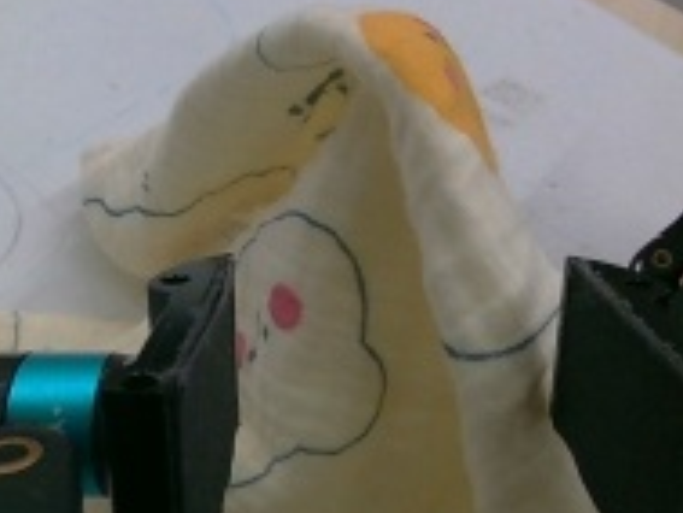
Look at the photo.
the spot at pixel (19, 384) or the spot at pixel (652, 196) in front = the spot at pixel (19, 384)
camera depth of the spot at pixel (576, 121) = 14.0 inches
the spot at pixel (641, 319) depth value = 3.4 inches
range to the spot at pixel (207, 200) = 7.7 inches
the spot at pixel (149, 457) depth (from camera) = 2.8 inches
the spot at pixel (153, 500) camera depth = 2.9 inches
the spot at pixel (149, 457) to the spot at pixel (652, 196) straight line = 11.9 inches
